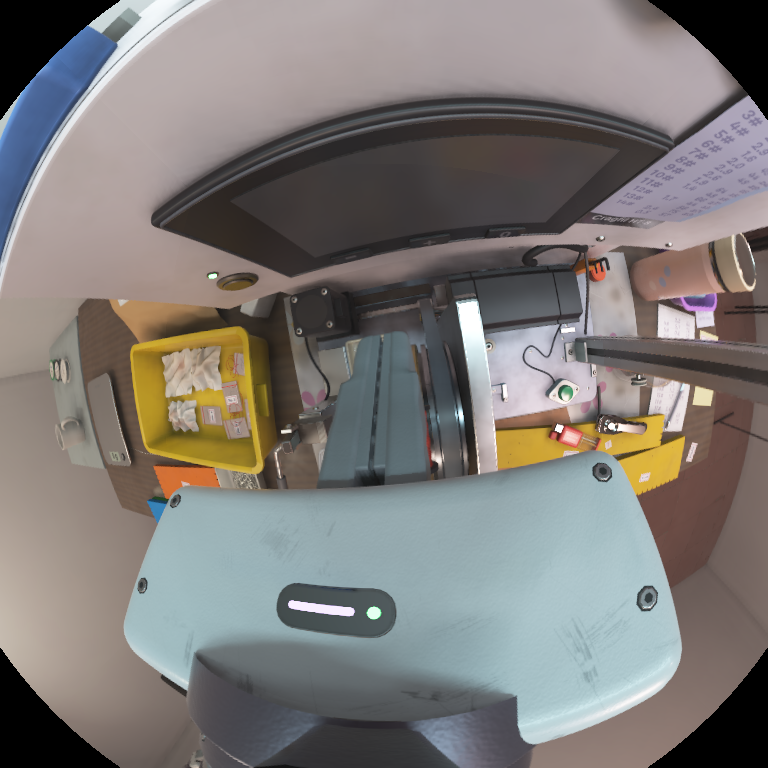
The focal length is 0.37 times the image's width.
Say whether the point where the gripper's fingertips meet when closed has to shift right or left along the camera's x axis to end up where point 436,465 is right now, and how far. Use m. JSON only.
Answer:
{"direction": "right", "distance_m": 0.024}

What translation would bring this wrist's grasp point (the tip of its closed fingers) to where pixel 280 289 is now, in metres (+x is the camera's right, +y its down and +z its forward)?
(-0.069, -0.035, 0.021)

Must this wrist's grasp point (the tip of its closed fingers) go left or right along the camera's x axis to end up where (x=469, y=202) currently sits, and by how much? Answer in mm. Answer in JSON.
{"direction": "right", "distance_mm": 26}

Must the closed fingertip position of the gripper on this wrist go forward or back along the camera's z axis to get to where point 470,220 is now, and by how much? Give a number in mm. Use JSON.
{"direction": "back", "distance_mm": 52}

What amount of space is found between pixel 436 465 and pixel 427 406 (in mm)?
30

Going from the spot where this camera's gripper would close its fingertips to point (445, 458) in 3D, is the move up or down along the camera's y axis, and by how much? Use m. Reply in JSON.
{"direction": "down", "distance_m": 0.069}

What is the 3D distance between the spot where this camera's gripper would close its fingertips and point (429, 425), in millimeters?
57

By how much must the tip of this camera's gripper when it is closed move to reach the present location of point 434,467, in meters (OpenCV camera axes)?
(0.022, 0.065, -0.015)

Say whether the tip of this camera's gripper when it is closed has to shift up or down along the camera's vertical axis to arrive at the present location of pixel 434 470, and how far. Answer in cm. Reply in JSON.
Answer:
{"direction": "down", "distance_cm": 6.6}

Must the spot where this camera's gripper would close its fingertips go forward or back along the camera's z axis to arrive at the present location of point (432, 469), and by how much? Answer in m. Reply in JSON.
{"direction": "back", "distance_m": 0.018}

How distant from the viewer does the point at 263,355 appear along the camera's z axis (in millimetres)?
333

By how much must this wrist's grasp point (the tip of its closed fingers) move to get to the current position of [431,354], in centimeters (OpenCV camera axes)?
(2.8, 0.6, 3.4)

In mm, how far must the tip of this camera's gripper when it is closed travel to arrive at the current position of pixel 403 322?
180

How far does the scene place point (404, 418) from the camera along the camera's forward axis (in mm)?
78

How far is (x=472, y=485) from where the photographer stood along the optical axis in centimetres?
4.5

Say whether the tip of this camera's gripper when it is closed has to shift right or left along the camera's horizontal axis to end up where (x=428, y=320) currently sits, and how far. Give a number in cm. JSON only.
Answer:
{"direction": "right", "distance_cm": 3.2}

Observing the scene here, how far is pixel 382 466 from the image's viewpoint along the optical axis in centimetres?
6.8

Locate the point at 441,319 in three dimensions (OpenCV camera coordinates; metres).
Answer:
(0.049, -0.055, 0.233)
